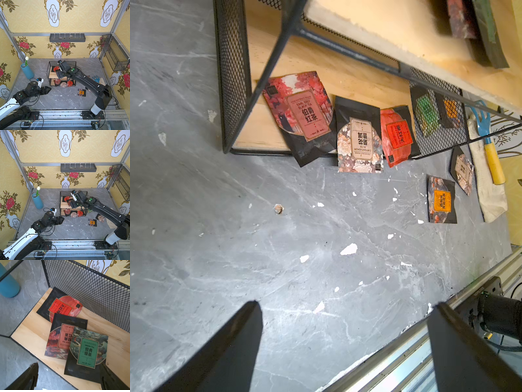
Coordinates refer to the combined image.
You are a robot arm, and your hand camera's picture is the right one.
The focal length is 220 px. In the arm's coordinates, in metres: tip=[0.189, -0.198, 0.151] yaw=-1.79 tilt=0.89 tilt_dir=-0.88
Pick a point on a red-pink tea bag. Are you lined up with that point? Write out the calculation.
Red-pink tea bag: pixel (302, 115)
Spot straight below the gripper: (252, 271)
Error right in the picture ≈ 0.037 m
Error up in the picture ≈ 0.153 m
Picture right, in the arm's axes = (cos(yaw), sin(yaw)) = (cos(-1.79), sin(-1.79)) = (-0.217, -0.976)
Picture up, in the arm's axes = (-sin(yaw), cos(yaw)) = (0.976, -0.217)
Move = error right × picture right + error up × picture up = 0.037 × (-0.217, -0.976) + 0.153 × (0.976, -0.217) = (0.141, -0.069) m
Target = tip + move = (0.189, -0.198) + (0.141, -0.069) = (0.330, -0.267) m
Length of the move = √(0.141² + (-0.069)²) = 0.157 m
Lined up (within 0.02 m)? 0.157 ≥ 0.02, so no
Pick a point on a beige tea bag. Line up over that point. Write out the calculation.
Beige tea bag: pixel (359, 141)
Spot straight below the gripper: (252, 271)
Error right in the picture ≈ 0.117 m
Error up in the picture ≈ 0.144 m
Picture right, in the arm's axes = (cos(yaw), sin(yaw)) = (cos(-1.79), sin(-1.79)) = (-0.217, -0.976)
Picture up, in the arm's axes = (-sin(yaw), cos(yaw)) = (0.976, -0.217)
Move = error right × picture right + error up × picture up = 0.117 × (-0.217, -0.976) + 0.144 × (0.976, -0.217) = (0.115, -0.145) m
Target = tip + move = (0.189, -0.198) + (0.115, -0.145) = (0.304, -0.343) m
Length of the move = √(0.115² + (-0.145)²) = 0.185 m
Lined up before the move (within 0.02 m)? 0.185 ≥ 0.02, so no
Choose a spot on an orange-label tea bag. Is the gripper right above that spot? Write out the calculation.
Orange-label tea bag: pixel (442, 199)
Spot straight below the gripper: (252, 271)
Error right in the picture ≈ 0.341 m
Error up in the picture ≈ 0.092 m
Picture right, in the arm's axes = (cos(yaw), sin(yaw)) = (cos(-1.79), sin(-1.79)) = (-0.217, -0.976)
Picture up, in the arm's axes = (-sin(yaw), cos(yaw)) = (0.976, -0.217)
Move = error right × picture right + error up × picture up = 0.341 × (-0.217, -0.976) + 0.092 × (0.976, -0.217) = (0.016, -0.353) m
Target = tip + move = (0.189, -0.198) + (0.016, -0.353) = (0.205, -0.551) m
Length of the move = √(0.016² + (-0.353)²) = 0.353 m
Lined up (within 0.02 m)? 0.353 ≥ 0.02, so no
